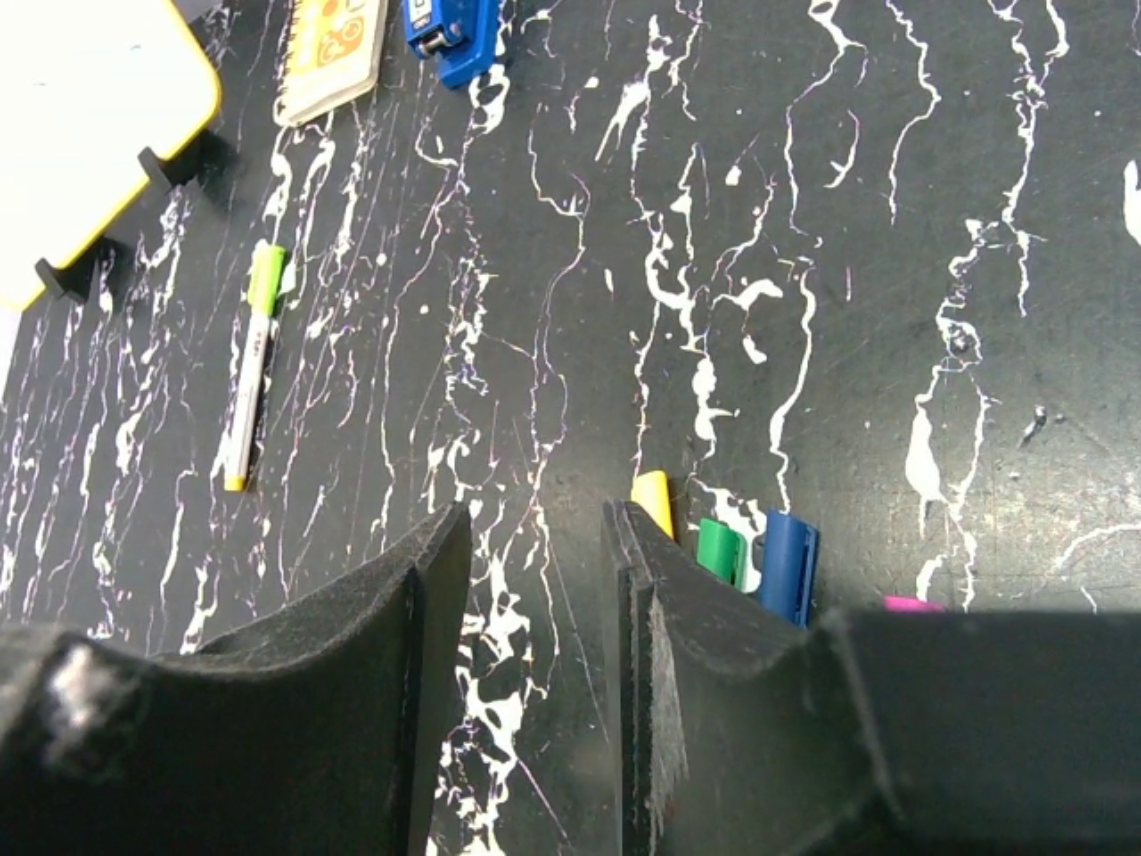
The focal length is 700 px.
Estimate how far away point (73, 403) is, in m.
0.539
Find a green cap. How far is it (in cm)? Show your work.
Pixel: (264, 279)
Endpoints: (257, 311), (272, 245)
Size in the image = sqrt((272 - 257)^2 + (311 - 245)^2) = 68 px
Real size ≈ 4.0 cm
Distance = focal length * real size / size in the image = 700 * 4.0 / 68 = 41.2 cm
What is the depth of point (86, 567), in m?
0.474
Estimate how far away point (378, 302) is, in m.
0.354
